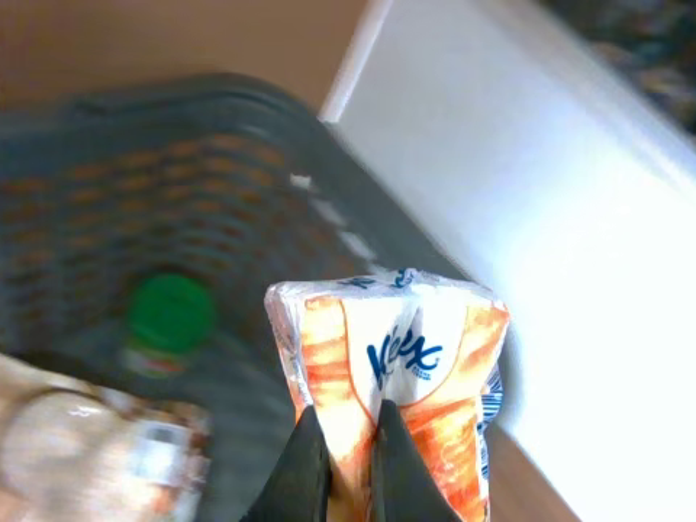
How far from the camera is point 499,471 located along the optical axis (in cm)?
60.8

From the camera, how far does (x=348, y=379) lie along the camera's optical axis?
86 millimetres

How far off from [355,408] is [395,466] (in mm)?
17

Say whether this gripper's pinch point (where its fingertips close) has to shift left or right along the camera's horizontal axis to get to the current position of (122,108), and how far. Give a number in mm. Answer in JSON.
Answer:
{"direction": "left", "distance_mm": 138}

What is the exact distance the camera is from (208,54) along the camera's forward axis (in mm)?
412

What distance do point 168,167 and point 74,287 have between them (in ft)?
0.412

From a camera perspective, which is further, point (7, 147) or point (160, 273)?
point (160, 273)

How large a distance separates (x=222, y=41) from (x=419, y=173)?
299 mm

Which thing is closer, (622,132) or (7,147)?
(7,147)

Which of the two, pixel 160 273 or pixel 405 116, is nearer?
pixel 160 273

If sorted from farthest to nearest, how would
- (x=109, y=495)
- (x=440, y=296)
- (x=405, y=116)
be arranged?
1. (x=405, y=116)
2. (x=109, y=495)
3. (x=440, y=296)

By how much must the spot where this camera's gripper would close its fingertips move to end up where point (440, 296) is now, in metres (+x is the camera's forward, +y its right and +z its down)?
(0.002, 0.019, -0.027)

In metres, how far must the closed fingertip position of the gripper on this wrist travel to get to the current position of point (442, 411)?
0.022

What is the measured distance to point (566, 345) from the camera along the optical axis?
56.2 cm

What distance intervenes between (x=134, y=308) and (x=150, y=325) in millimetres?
20

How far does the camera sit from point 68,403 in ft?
1.256

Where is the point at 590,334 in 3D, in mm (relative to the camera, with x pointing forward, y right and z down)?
(537, 281, 85)

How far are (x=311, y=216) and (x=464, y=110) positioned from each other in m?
0.271

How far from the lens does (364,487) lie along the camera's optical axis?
0.082m

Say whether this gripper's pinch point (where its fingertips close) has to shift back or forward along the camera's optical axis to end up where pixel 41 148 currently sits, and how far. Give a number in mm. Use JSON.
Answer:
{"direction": "forward", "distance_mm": 169}

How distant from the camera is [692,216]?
1.430ft

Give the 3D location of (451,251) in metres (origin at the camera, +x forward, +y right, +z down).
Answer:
(0.624, 0.138, -0.012)

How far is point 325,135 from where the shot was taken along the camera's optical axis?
0.362m

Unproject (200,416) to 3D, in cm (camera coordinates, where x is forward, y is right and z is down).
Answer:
(43.7, -13.6, 14.5)

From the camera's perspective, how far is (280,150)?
0.371m

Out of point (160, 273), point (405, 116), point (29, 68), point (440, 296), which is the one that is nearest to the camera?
point (440, 296)

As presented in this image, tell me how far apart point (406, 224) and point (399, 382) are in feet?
0.868
